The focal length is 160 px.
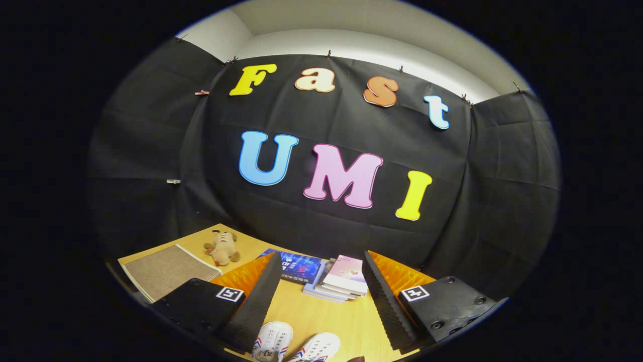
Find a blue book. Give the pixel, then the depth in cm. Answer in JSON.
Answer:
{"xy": [296, 265], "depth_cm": 57.0}

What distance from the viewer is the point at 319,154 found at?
81.1cm

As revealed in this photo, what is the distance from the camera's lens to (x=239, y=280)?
82mm

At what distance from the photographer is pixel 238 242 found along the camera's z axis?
0.72 metres

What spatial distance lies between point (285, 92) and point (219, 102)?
540mm

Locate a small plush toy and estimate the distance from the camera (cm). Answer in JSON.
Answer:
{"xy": [222, 248], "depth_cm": 54.7}

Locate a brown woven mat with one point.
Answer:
(163, 271)

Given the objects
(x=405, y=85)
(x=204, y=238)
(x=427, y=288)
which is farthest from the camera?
(x=405, y=85)

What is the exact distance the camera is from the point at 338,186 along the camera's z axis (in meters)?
0.81

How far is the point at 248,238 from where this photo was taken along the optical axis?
79.4 centimetres

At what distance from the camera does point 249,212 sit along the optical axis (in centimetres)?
87.0

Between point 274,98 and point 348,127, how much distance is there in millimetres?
505

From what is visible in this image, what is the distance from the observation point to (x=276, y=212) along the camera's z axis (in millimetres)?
848

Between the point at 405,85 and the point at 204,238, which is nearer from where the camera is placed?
the point at 204,238

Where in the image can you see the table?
[326,314]

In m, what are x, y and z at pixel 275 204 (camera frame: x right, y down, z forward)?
(-0.272, 0.106, 0.845)

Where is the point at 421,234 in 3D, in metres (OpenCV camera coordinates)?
(0.559, 0.314, 0.819)

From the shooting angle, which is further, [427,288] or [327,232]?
[327,232]

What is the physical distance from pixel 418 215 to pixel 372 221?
0.28 metres

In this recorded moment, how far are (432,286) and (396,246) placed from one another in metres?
0.89

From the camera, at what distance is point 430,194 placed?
2.641 feet
